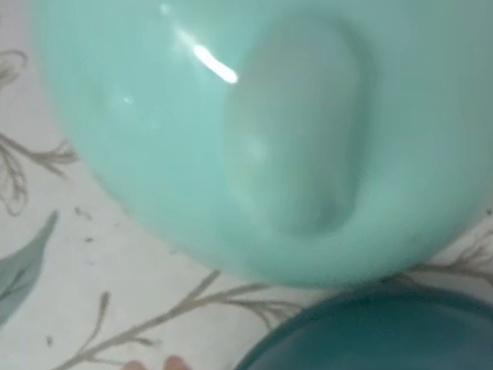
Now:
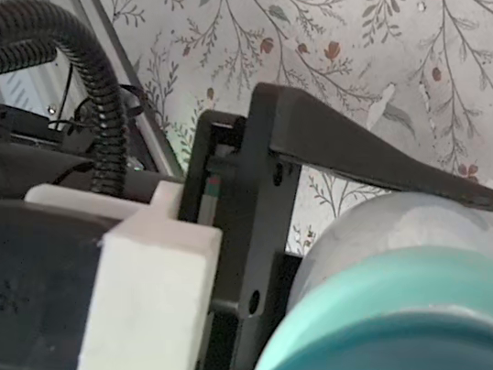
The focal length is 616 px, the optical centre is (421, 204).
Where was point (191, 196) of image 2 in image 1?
out of view
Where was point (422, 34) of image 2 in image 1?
out of view
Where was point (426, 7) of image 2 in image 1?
out of view
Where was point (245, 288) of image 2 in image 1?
out of view
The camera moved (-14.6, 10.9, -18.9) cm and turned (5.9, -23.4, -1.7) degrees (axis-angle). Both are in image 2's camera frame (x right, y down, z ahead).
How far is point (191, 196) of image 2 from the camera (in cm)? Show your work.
Same point in image 1: out of view, so can't triangulate
Depth ≈ 18.9 cm
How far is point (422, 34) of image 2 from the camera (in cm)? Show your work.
Same point in image 1: out of view, so can't triangulate
Depth ≈ 37.5 cm
